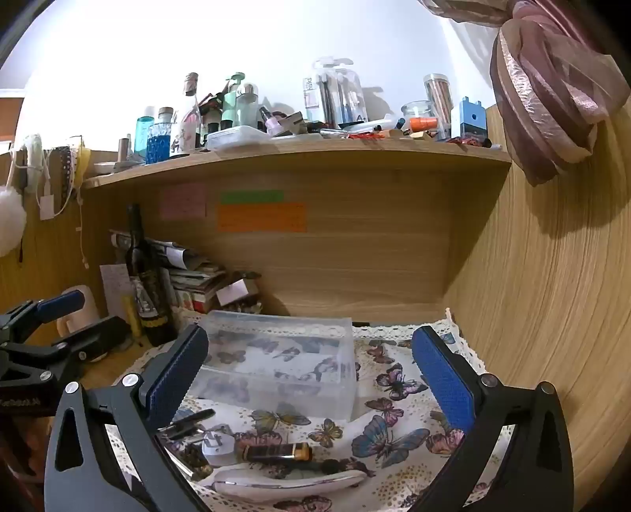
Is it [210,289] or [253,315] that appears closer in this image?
[253,315]

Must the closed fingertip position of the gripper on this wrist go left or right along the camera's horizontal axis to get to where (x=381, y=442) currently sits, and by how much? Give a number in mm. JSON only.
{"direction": "right", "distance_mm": 87}

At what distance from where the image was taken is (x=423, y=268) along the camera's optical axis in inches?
19.39

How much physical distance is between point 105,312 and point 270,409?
0.445 meters

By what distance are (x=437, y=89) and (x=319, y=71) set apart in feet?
0.765

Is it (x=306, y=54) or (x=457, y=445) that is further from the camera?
(x=306, y=54)

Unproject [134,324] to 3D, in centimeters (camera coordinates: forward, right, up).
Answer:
(43.1, -39.4, -14.4)

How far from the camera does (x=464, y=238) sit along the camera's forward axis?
395mm

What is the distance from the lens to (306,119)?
421 mm

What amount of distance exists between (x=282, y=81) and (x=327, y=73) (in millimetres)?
127

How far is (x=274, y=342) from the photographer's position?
450 mm

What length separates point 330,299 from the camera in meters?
0.542

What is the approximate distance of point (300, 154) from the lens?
0.942 ft

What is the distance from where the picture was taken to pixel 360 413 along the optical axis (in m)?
0.275

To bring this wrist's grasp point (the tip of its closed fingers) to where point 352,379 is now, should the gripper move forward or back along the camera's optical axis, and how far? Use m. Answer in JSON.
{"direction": "forward", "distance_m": 0.127}

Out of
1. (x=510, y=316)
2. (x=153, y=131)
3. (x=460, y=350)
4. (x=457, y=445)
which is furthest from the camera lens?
(x=460, y=350)

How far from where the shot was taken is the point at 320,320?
0.400 meters

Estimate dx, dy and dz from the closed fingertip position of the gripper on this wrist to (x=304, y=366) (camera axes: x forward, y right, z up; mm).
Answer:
(252, -10, -141)

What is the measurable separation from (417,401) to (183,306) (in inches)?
18.76

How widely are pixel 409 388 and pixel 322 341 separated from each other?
0.195 metres

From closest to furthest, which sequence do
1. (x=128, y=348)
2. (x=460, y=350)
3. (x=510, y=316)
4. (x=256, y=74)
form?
1. (x=510, y=316)
2. (x=460, y=350)
3. (x=128, y=348)
4. (x=256, y=74)

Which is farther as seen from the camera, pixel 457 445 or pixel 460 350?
pixel 460 350

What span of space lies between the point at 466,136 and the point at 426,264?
291 millimetres

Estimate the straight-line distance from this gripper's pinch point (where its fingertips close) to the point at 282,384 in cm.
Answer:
17.2

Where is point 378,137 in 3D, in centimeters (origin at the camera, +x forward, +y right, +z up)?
(25.1, 8.0, 14.4)

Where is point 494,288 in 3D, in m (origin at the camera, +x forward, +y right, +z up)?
(0.286, 0.278, -0.041)

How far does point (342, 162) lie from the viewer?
1.164 feet
